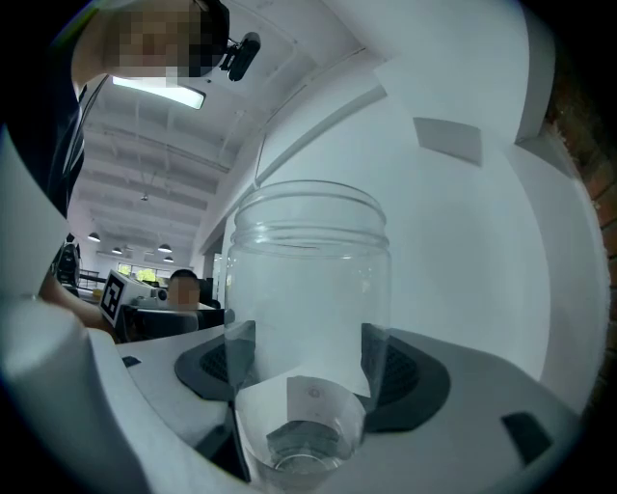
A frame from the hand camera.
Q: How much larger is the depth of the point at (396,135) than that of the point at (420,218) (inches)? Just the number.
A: 3.2
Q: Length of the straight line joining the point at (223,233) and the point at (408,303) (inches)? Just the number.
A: 118.1
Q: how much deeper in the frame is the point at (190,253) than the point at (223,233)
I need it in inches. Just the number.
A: 135.0
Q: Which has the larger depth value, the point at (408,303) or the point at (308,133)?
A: point at (308,133)
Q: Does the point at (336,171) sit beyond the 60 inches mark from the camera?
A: No.
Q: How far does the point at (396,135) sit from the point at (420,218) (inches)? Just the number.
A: 15.6
